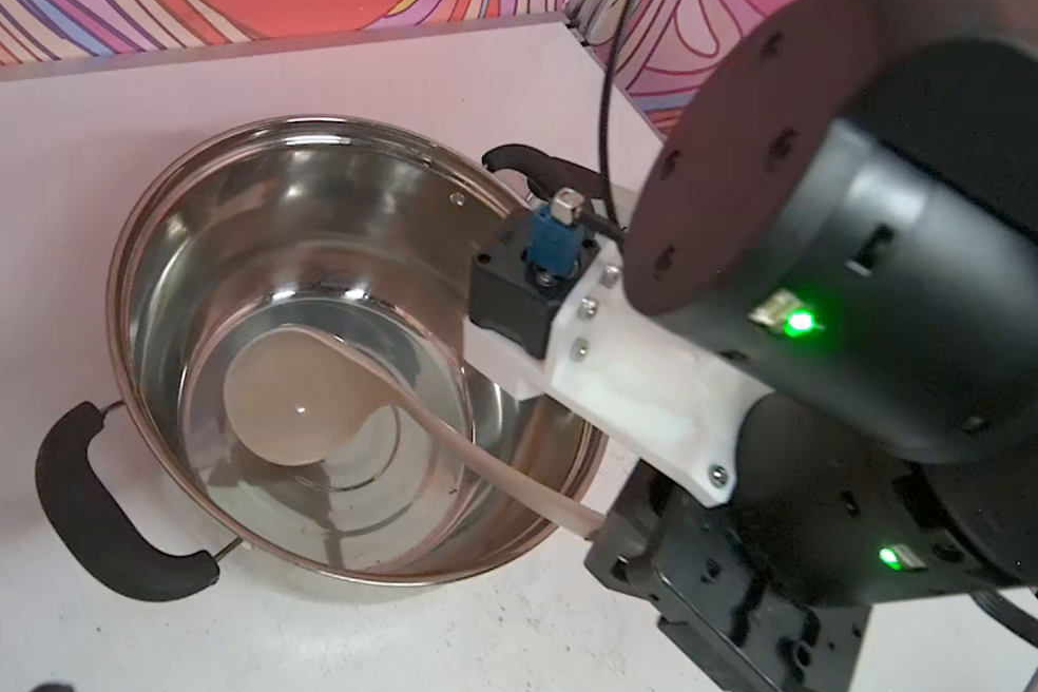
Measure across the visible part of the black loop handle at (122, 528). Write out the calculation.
Actual size ≈ 7.8 cm
Opposite edges: (49, 431), (175, 599)
Size in the image = √((175 - 49)² + (599 - 431)²) = 210 px
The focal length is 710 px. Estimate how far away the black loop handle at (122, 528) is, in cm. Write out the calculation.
Distance = focal length × actual size / size in the image = 710 × 7.8 / 210 = 26.4 cm
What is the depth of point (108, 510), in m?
0.27
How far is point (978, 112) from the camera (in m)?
0.09
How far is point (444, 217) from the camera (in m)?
0.45
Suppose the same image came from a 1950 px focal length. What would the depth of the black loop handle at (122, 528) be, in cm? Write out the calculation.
Distance = focal length × actual size / size in the image = 1950 × 7.8 / 210 = 72.4 cm
